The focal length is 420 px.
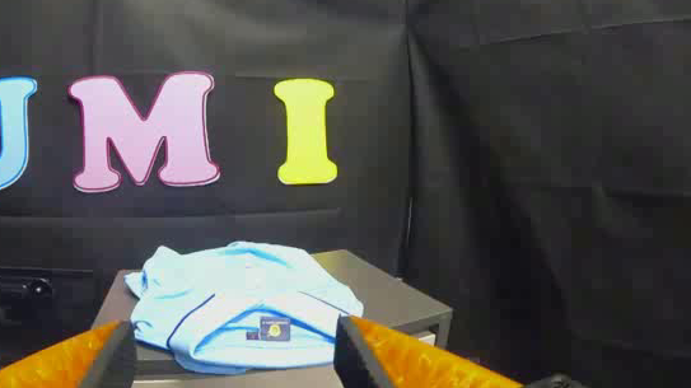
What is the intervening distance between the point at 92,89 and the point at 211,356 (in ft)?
2.654

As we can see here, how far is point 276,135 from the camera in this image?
1018mm

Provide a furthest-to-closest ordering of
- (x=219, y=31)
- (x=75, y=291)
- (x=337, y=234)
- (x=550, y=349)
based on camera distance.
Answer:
(x=337, y=234), (x=219, y=31), (x=550, y=349), (x=75, y=291)

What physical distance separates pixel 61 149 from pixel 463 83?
3.351 ft

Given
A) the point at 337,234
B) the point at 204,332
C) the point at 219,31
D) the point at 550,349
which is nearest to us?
the point at 204,332

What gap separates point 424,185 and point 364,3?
622 mm

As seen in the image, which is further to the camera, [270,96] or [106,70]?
[270,96]

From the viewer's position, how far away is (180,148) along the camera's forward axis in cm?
91.5

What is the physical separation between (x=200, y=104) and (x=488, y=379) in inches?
37.80

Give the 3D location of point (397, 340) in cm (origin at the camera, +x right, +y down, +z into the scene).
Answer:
(2.1, 5.8, 13.8)

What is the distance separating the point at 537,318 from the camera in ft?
2.914

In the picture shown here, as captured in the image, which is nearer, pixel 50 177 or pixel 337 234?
pixel 50 177

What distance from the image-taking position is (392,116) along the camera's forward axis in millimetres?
1152

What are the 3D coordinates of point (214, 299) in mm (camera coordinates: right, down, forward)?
(-133, 132, 416)

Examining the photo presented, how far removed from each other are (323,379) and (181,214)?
680 mm

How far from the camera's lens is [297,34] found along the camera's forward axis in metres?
1.028

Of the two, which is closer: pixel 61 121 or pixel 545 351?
pixel 61 121

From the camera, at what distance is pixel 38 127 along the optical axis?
75.6 centimetres

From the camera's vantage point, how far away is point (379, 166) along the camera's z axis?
1.146m

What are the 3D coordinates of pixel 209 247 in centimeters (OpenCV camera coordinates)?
(-31.9, 15.2, 95.4)

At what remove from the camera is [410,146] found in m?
1.184

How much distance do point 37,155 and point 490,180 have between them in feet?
3.575

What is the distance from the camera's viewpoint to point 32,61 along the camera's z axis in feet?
2.410
